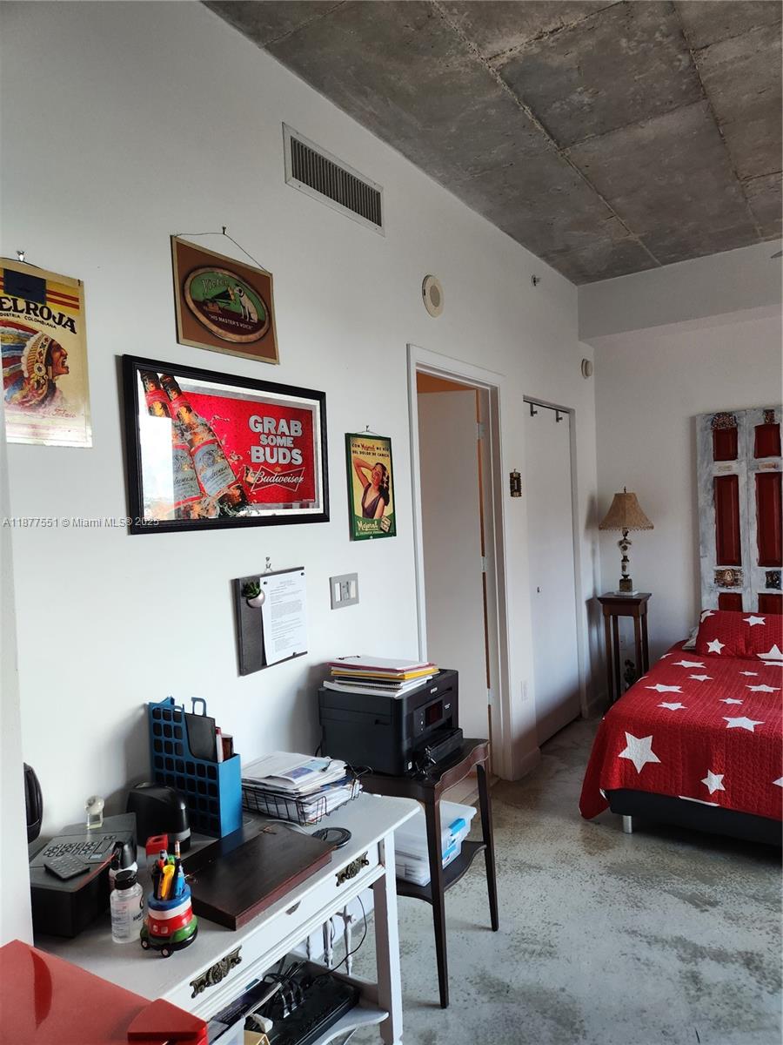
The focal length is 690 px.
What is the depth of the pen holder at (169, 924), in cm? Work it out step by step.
Edge pixels: (185, 883), (185, 948)
Physical size ≈ 11.9 cm
Size in pixels = 948 - 883 = 65 px
Depth = focal length × physical size / size in pixels = 690 × 11.9 / 65 = 126.3 cm
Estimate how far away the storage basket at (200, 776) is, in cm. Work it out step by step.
Edge pixels: (195, 697), (204, 836)
Physical size ≈ 35.4 cm
Size in pixels = √((204 - 195)² + (836 - 697)²) = 139 px
Depth = focal length × physical size / size in pixels = 690 × 35.4 / 139 = 175.7 cm
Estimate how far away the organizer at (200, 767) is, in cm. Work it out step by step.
Edge pixels: (194, 697), (203, 836)
Physical size ≈ 35.5 cm
Size in pixels = √((203 - 194)² + (836 - 697)²) = 139 px
Depth = focal length × physical size / size in pixels = 690 × 35.5 / 139 = 176.2 cm
